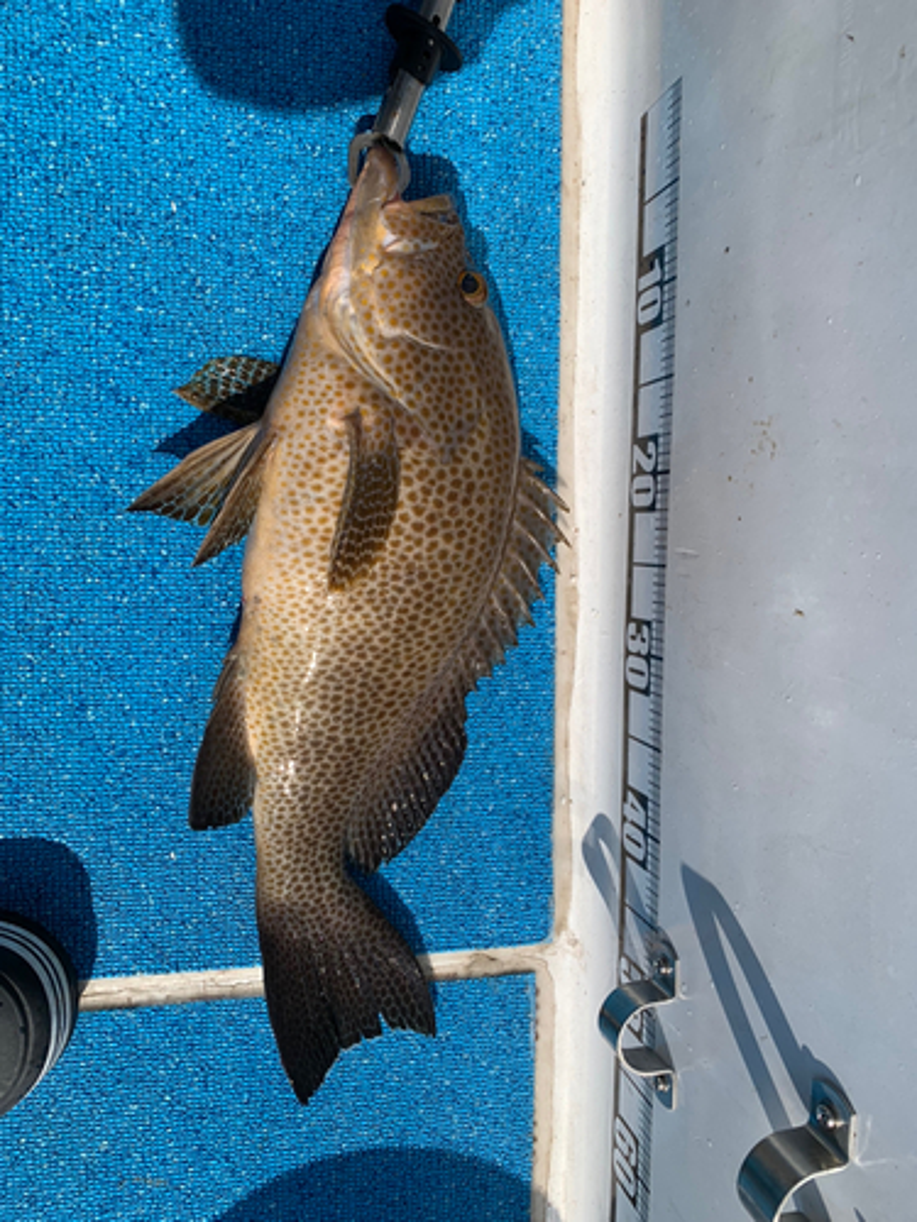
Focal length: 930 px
I want to know how far the metal clamp seen at (x=634, y=1008) is from the camera. In meters, please. Just the number.
0.521

How long is the fish, measured along its longest visible side (meters)? Just the number.
0.513

How far is the fish seen at (x=358, y=592) located from the metal clamp seen at (x=634, y=1008) (meters)? Just the number.
0.280

The metal clamp seen at (x=634, y=1008): how long (meters)? Just the number.
0.095

